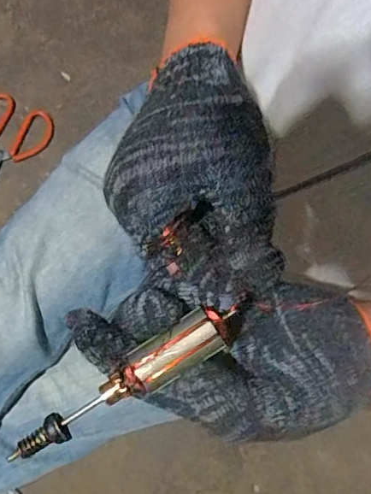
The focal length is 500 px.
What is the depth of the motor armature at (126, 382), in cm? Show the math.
Endpoints: (7, 459), (239, 315)
Real span ≈ 12.7 cm
Span in pixels = √((239 - 7)² + (459 - 315)²) = 273 px
Distance from the camera = focal length · real span / span in pixels = 500 · 12.7 / 273 = 23.3 cm
